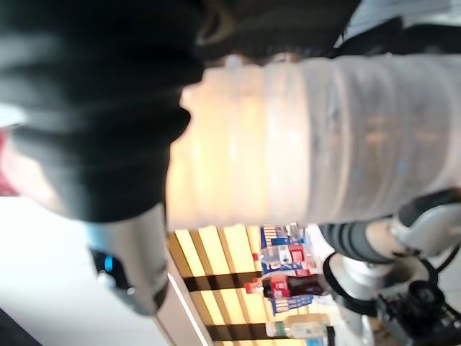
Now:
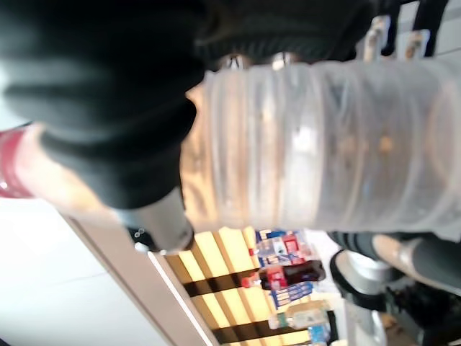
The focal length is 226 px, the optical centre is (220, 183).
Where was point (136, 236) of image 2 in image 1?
on the gripper
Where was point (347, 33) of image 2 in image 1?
moved
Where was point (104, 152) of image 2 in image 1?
on the gripper
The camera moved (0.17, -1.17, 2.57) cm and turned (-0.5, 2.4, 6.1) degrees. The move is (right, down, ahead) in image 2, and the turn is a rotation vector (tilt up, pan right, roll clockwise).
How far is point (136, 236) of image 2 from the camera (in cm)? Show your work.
In image 1: it moves with the camera, so can't triangulate
Depth ≈ 10.6 cm
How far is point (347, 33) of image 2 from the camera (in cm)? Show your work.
In image 1: it moved, so can't triangulate
Depth ≈ 6.6 cm
